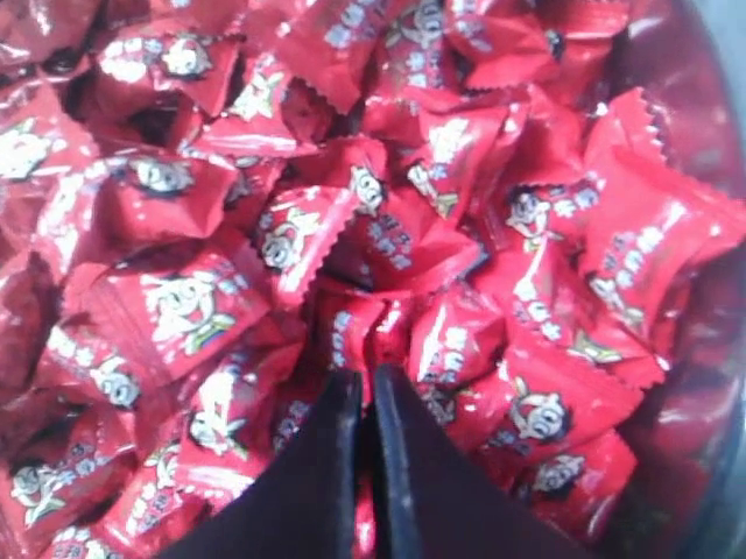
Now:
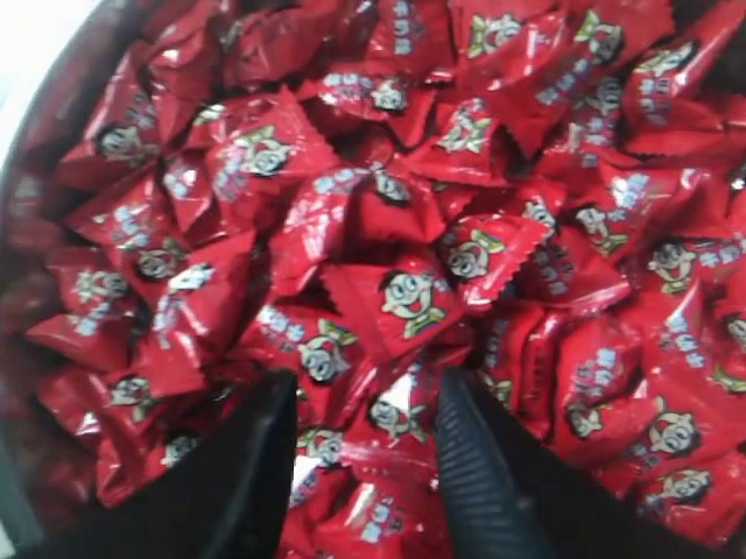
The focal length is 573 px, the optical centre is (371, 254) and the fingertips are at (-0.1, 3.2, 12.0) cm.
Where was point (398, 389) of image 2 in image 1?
[210, 405]
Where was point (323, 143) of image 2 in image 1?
[80, 132]
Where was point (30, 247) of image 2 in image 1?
out of view
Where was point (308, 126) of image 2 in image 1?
[63, 114]
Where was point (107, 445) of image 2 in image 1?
out of view
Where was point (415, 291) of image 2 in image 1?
[194, 298]
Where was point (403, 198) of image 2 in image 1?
[174, 187]
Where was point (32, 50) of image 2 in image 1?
out of view
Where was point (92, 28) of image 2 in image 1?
out of view
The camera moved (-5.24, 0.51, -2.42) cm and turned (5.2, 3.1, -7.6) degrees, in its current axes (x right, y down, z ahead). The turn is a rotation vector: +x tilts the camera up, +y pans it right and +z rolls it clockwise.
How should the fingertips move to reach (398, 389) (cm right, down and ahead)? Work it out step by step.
Same point in image 1: (210, 405)
Lens distortion: small
Corrected for the turn = (210, 405) rotated by (-5.2, -3.1, 7.6) degrees = (148, 439)
Disparity in x = 148 − 398 = -250 px
Pixels from centre = 148 − 371 = -223 px
Depth = (focal length × move right − pixels from centre × move ahead) / disparity = (573 × (-5.24) − (-223) × (-2.42)) / (-250) = (-3002.52 − 539.66) / (-250) = -3542.18 / (-250) = 14.2 cm
Right of the camera = (x − centre x) × depth / focal length = (398 − 371) × 14.2 / 573 = 0.7 cm
Down from the camera = (y − centre y) × depth / focal length = (389 − 254) × 14.2 / 573 = 3.3 cm
From the fingertips = (right, down, depth) − fingertips = (0.7, 3.3, 14.2) − (-0.1, 3.2, 12.0) = (0.8, 0.1, 2.2) cm
If I closed now, would that point be between the fingertips? no
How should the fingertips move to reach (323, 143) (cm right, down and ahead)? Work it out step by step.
Same point in image 1: (80, 132)
Lens distortion: small
Corrected for the turn = (80, 132) rotated by (-5.2, -3.1, 7.6) degrees = (61, 143)
Disparity in x = 61 − 323 = -262 px
Pixels from centre = 61 − 371 = -310 px
Depth = (focal length × move right − pixels from centre × move ahead) / disparity = (573 × (-5.24) − (-310) × (-2.42)) / (-262) = (-3002.52 − 750.2) / (-262) = -3752.72 / (-262) = 14.3 cm
Right of the camera = (x − centre x) × depth / focal length = (323 − 371) × 14.3 / 573 = -1.2 cm
Down from the camera = (y − centre y) × depth / focal length = (143 − 254) × 14.3 / 573 = -2.8 cm
From the fingertips = (right, down, depth) − fingertips = (-1.2, -2.8, 14.3) − (-0.1, 3.2, 12.0) = (-1.1, -6.0, 2.3) cm
If I closed now, would that point be between the fingertips? no
